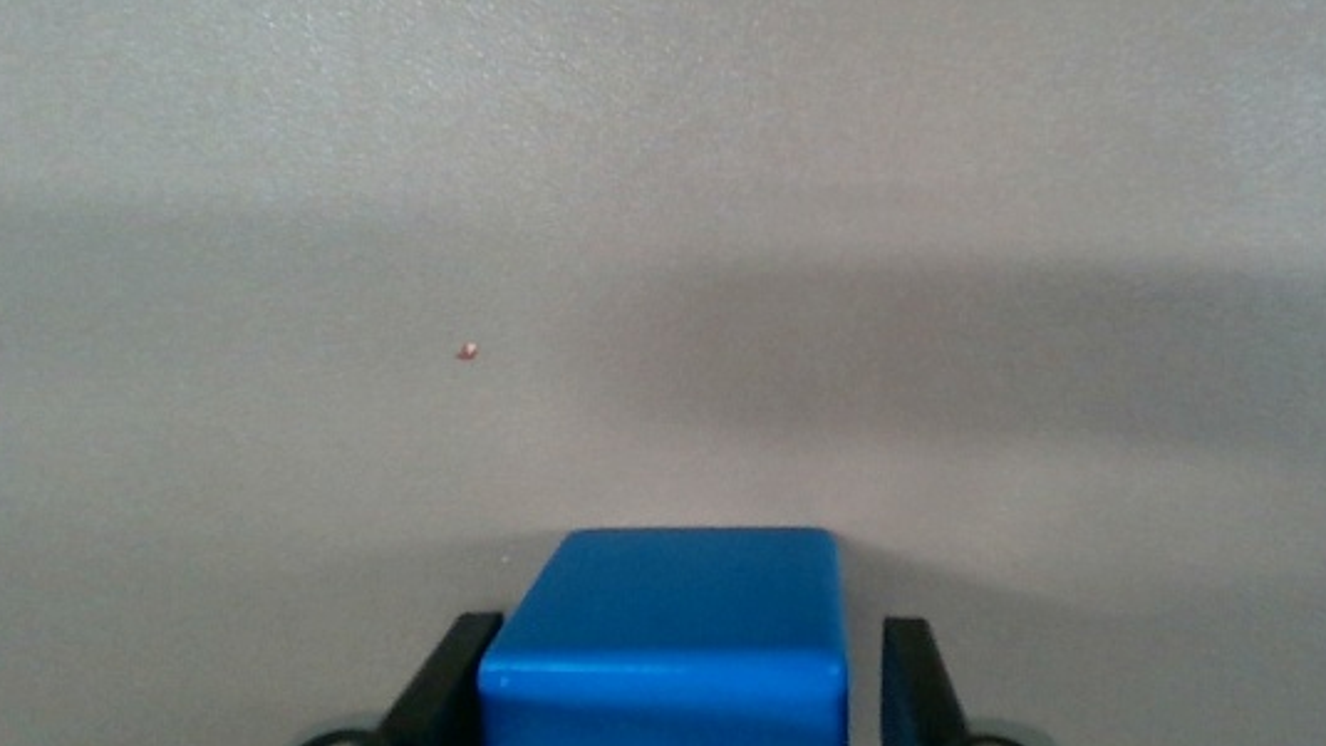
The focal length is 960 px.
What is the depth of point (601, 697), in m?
0.130
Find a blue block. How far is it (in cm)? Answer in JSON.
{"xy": [663, 685], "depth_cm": 13.0}
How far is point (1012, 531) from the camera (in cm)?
17.7
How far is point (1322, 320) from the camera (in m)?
0.170
